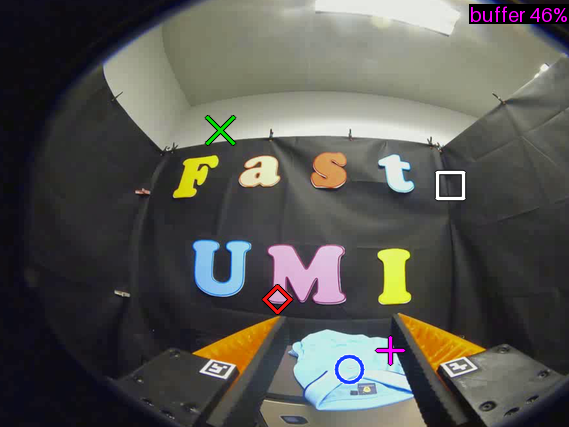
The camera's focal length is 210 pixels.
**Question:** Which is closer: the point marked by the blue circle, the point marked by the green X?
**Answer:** point marked by the blue circle

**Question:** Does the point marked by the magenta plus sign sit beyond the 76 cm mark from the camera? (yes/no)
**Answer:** no

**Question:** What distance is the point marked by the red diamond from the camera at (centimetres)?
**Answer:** 85.8

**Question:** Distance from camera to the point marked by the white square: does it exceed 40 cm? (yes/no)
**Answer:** yes

